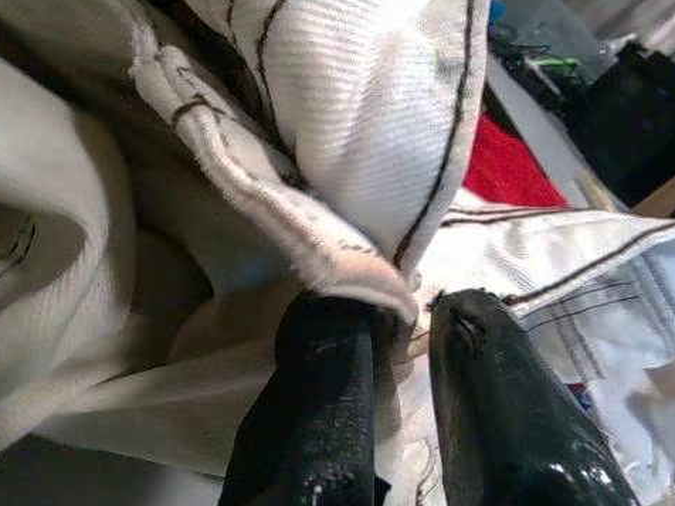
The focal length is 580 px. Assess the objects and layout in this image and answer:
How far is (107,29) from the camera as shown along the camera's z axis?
0.087 meters

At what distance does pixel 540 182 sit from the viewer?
55.1cm

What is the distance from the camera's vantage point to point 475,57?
0.085 meters

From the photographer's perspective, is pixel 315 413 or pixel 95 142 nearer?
pixel 315 413

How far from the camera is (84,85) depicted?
9.6cm

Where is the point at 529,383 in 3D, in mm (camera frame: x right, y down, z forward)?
(23, 16, 68)

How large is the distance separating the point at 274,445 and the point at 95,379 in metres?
0.052

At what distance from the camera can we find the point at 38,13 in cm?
9.1

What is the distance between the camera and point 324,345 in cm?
7.2

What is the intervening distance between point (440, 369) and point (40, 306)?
0.058 metres

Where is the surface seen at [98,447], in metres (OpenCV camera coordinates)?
(-0.044, 0.036, 0.107)

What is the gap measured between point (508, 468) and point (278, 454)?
24 millimetres

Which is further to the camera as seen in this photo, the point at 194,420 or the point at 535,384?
the point at 194,420

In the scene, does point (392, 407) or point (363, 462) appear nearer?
point (363, 462)

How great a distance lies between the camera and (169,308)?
0.112m

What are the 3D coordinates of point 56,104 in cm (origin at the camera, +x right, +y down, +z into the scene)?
(-4.3, -2.3, 8.9)

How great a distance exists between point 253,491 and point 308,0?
60 mm

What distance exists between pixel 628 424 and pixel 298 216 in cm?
22.5

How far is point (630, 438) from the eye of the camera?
0.238 metres

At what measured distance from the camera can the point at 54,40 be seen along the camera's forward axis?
0.092 metres

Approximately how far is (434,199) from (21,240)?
0.064 metres
